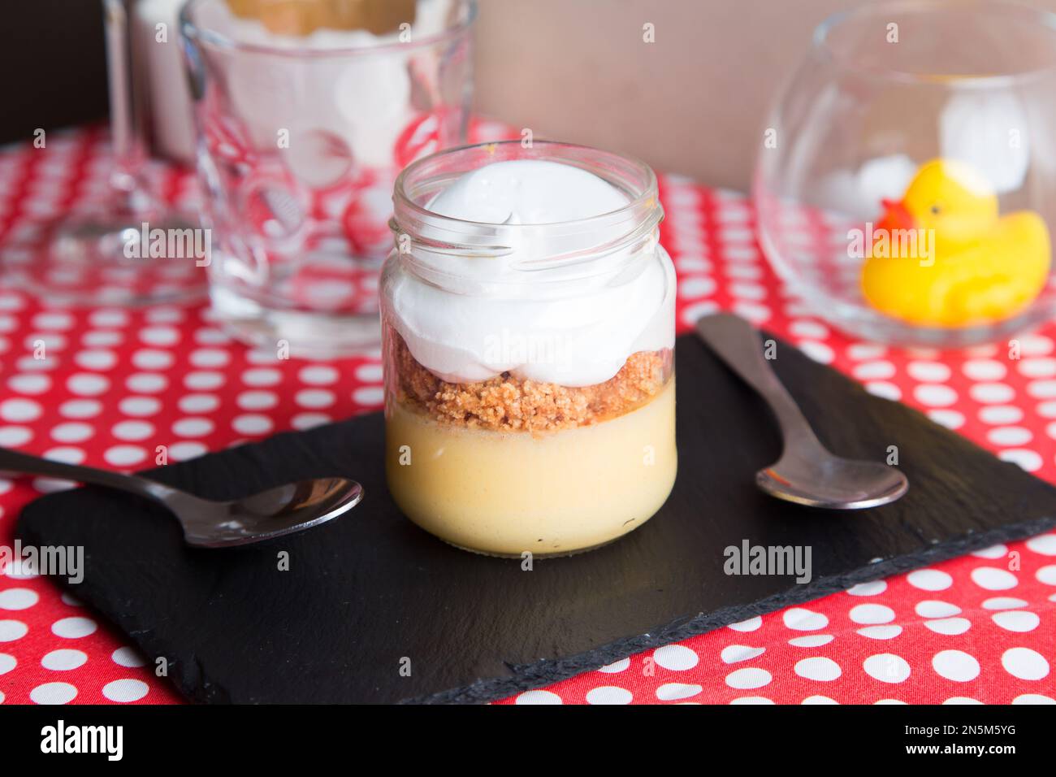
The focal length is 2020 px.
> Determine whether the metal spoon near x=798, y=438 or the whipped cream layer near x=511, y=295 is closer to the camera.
Going with the whipped cream layer.
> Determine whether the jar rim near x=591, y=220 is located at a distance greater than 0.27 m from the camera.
yes
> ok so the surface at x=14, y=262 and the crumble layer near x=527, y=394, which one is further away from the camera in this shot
The surface at x=14, y=262 is the farther one.
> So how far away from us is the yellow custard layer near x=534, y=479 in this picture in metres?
It's about 0.428 m away.
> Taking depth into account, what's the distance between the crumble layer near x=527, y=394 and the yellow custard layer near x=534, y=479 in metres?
Estimated: 0.020 m.
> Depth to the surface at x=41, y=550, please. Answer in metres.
It's roughly 0.454 m from the lens.
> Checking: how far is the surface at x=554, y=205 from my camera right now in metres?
Around 0.423 m.
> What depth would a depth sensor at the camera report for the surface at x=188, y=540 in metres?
Its depth is about 0.448 m.
